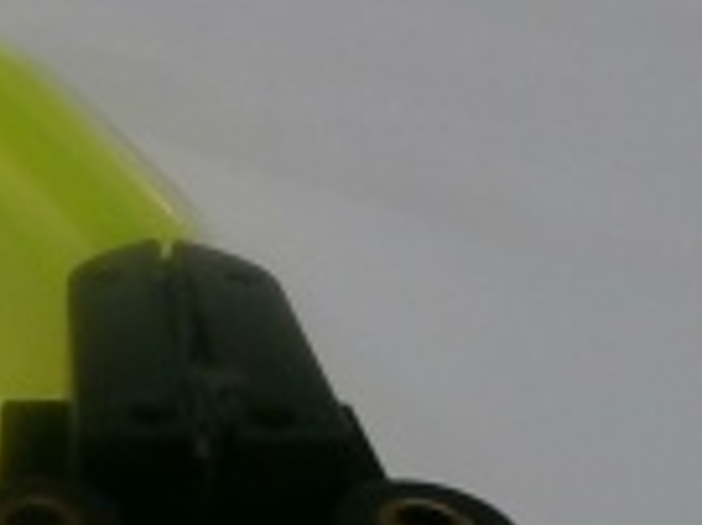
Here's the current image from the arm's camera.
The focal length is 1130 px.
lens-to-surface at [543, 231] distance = 0.25m.
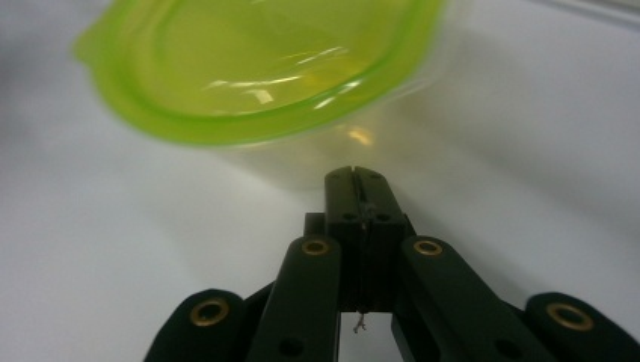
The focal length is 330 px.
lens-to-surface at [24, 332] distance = 0.13m.
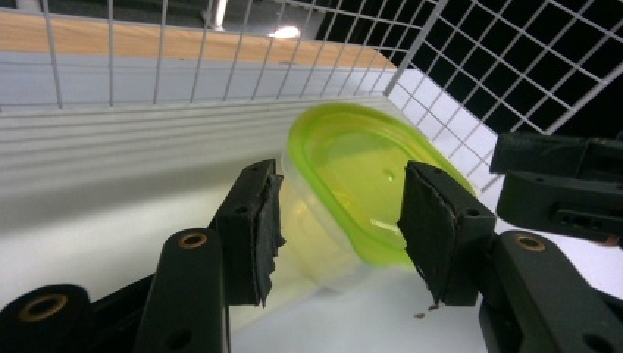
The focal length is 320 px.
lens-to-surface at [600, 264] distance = 0.34m.
